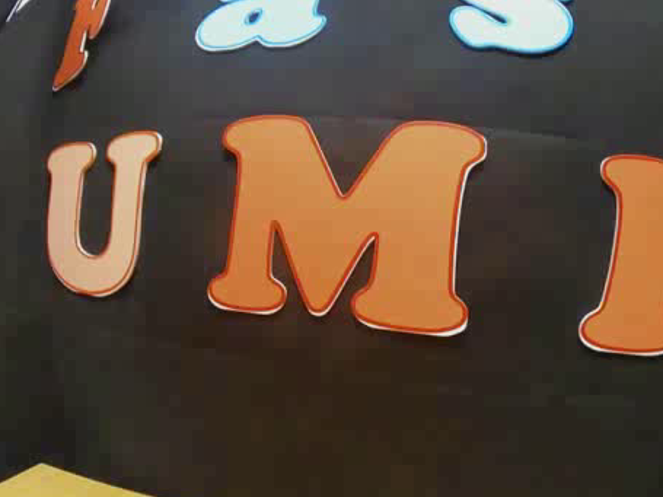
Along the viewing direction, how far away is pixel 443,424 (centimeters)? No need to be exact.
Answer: It's roughly 58 cm from the lens.
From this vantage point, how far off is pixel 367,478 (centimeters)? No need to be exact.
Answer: It's roughly 60 cm from the lens.
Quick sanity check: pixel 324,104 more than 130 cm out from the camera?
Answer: No.
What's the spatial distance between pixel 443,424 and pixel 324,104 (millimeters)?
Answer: I get 520 mm.
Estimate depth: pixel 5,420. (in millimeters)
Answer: 634 mm from the camera.
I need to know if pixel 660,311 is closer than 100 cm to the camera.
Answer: Yes.
